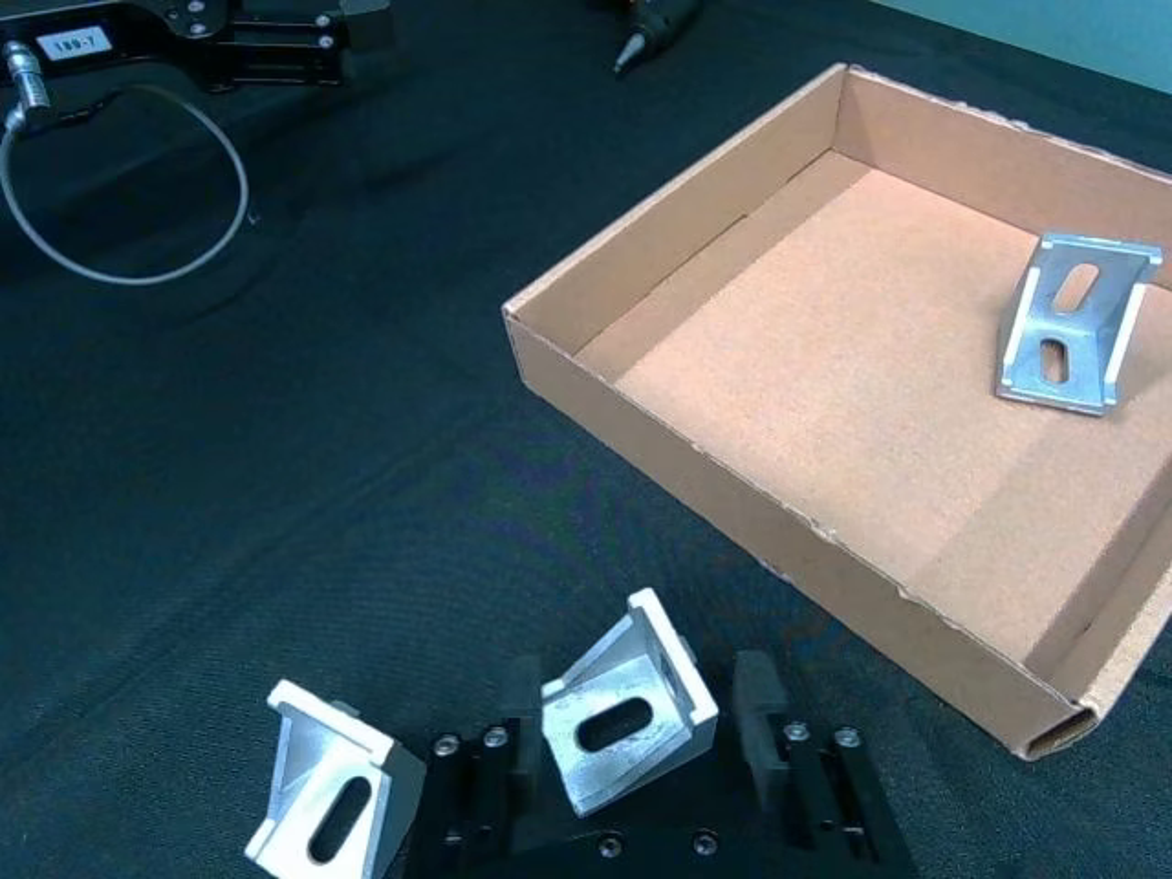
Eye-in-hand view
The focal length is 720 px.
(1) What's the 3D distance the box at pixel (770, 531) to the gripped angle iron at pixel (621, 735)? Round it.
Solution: 3 inches.
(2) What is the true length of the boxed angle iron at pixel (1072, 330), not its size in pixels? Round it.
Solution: 2 inches.
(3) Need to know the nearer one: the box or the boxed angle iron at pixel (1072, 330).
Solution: The box.
